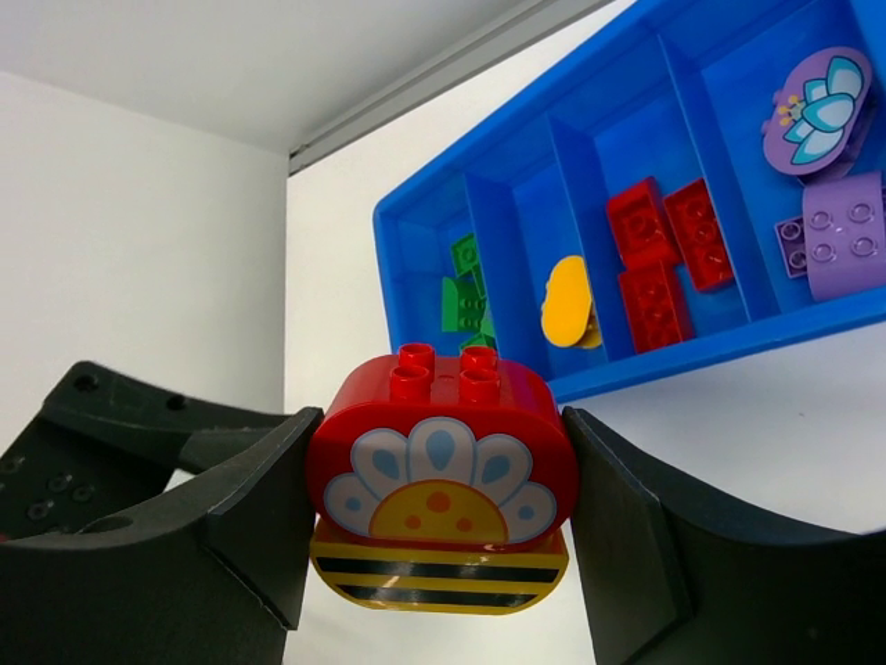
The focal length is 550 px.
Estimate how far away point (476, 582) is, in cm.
13.1
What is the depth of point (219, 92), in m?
0.67
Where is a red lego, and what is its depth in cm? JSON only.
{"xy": [440, 453], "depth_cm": 11.9}
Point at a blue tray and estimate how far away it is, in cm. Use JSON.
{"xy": [662, 97], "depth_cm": 36.5}
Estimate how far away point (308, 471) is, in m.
0.12
